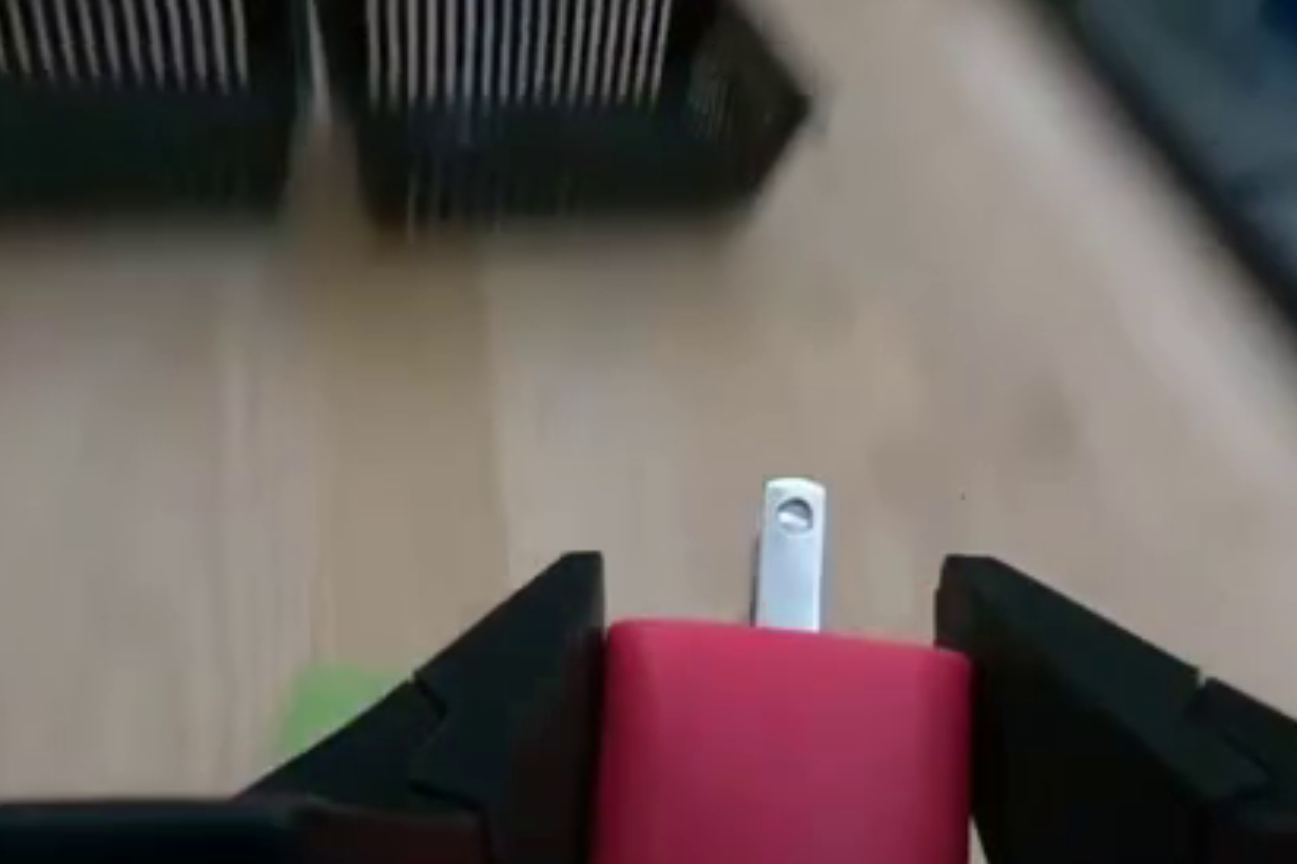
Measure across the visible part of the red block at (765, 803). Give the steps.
Physical size ≈ 2.8 cm
Opposite edges: (596, 800), (966, 807)
Size in pixels = √((966 - 596)² + (807 - 800)²) = 370 px
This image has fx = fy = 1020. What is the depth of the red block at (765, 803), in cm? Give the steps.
Depth = focal length × physical size / size in pixels = 1020 × 2.8 / 370 = 7.7 cm
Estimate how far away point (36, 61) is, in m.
0.334
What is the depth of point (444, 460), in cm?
27.0
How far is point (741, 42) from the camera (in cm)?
36.6
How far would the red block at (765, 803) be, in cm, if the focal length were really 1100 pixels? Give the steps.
Depth = focal length × physical size / size in pixels = 1100 × 2.8 / 370 = 8.3 cm
